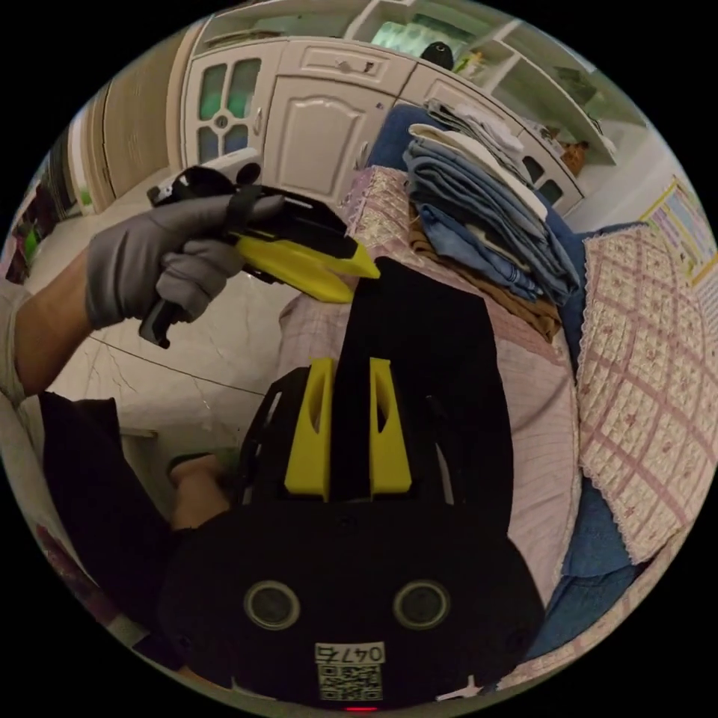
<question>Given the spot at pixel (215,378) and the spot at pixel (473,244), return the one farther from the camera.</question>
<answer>the spot at pixel (215,378)</answer>
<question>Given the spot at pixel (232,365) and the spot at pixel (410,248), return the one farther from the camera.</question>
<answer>the spot at pixel (232,365)</answer>
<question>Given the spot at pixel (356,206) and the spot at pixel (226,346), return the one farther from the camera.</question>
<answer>the spot at pixel (226,346)</answer>
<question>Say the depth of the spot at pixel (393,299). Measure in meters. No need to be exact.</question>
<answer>roughly 0.32 meters</answer>
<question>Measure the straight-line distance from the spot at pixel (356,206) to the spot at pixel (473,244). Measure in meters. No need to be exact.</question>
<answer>roughly 0.31 meters</answer>
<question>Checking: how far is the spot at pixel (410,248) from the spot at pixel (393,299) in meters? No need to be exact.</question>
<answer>roughly 0.18 meters</answer>
